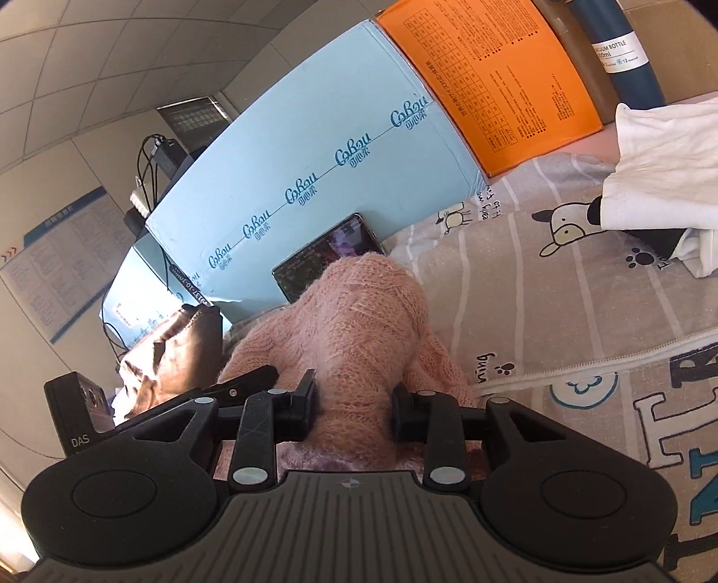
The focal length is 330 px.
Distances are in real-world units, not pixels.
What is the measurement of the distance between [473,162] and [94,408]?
1.616ft

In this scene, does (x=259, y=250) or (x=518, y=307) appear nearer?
(x=518, y=307)

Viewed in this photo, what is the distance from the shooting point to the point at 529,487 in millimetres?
48

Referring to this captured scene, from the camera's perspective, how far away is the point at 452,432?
0.240ft

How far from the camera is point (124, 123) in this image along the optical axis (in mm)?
2575

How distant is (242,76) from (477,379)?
4916 millimetres

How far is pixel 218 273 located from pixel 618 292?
536 mm

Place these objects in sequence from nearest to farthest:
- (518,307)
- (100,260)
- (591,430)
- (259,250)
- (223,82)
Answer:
(591,430) < (518,307) < (259,250) < (100,260) < (223,82)

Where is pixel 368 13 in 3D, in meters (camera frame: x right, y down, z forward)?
(0.253, -3.354, 2.856)

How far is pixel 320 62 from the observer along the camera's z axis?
1.148ft

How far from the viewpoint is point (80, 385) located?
7.34 inches

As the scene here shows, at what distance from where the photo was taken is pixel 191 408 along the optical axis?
0.268 ft

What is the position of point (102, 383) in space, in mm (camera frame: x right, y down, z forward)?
(-1671, 577, 1797)

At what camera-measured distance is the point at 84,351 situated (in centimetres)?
176.2

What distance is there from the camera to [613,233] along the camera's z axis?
0.587ft

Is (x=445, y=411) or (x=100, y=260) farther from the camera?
(x=100, y=260)

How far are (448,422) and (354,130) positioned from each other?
40.1 cm

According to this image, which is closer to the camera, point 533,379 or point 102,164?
point 533,379

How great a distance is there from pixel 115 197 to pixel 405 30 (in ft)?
9.630

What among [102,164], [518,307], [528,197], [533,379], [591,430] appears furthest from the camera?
[102,164]

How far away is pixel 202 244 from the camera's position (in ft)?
1.665

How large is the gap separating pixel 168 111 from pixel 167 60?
0.972 m

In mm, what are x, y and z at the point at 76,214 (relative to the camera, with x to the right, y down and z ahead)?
(-2174, -681, 1983)
